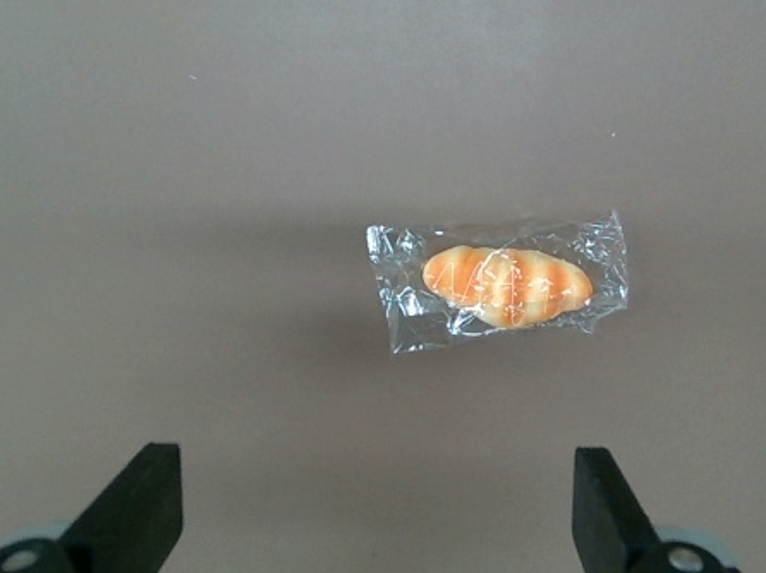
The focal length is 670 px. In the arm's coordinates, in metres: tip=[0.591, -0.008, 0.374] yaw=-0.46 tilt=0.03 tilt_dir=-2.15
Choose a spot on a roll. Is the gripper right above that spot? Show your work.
Roll: pixel (504, 283)
Spot straight below the gripper: (405, 185)
Error right in the image ≈ 0.075 m
Error up in the image ≈ -0.070 m
Image right, in the arm's axes = (cos(yaw), sin(yaw)) = (cos(-0.46), sin(-0.46)) = (0.896, -0.444)
Image up, in the arm's axes = (-sin(yaw), cos(yaw)) = (0.444, 0.896)
Move = error right * image right + error up * image up = 0.075 * (0.896, -0.444) + (-0.070) * (0.444, 0.896) = (0.036, -0.096) m
Target = tip + move = (0.591, -0.008) + (0.036, -0.096) = (0.627, -0.104) m
Distance to move = sqrt(0.036^2 + (-0.096)^2) = 0.103 m
Lined up (within 0.02 m)? 0.103 >= 0.02, so no
